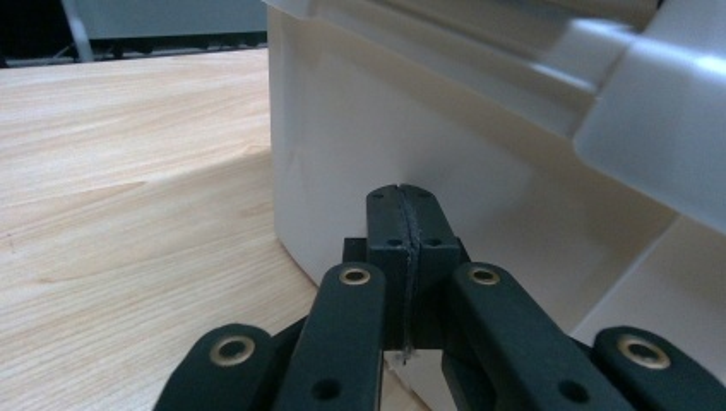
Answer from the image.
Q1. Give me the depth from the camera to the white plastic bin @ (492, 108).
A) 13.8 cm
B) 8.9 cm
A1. B

